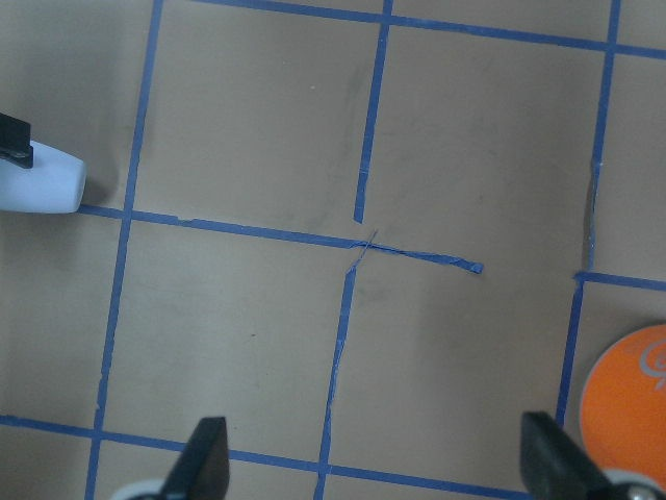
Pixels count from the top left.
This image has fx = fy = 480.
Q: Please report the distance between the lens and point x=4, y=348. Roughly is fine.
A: 52 cm.
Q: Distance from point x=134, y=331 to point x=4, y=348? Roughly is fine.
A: 14 cm.
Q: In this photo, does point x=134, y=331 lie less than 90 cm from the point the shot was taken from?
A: Yes.
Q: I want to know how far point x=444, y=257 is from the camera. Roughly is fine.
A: 50 cm.
